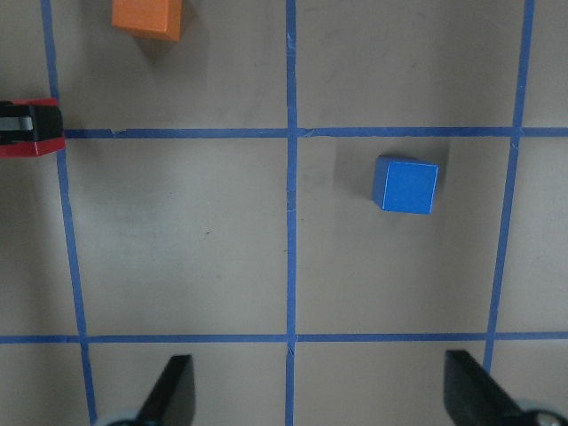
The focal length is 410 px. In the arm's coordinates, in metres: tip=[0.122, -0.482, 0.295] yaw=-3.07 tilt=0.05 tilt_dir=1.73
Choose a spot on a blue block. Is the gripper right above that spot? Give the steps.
Blue block: pixel (405, 181)
Where the gripper would land: (295, 221)
Error right in the picture ≈ 0.106 m
Error up in the picture ≈ 0.047 m
Picture right, in the arm's axes = (cos(yaw), sin(yaw)) = (cos(-3.07), sin(-3.07)) = (-0.997, -0.072)
Picture up, in the arm's axes = (-sin(yaw), cos(yaw)) = (0.072, -0.997)
Move = error right × picture right + error up × picture up = 0.106 × (-0.997, -0.072) + 0.047 × (0.072, -0.997) = (-0.102, -0.054) m
Goal = tip + move = (0.122, -0.482) + (-0.102, -0.054) = (0.020, -0.536) m
Distance to move = √((-0.102)² + (-0.054)²) = 0.115 m
Lined up (within 0.02 m)? 0.115 ≥ 0.02, so no
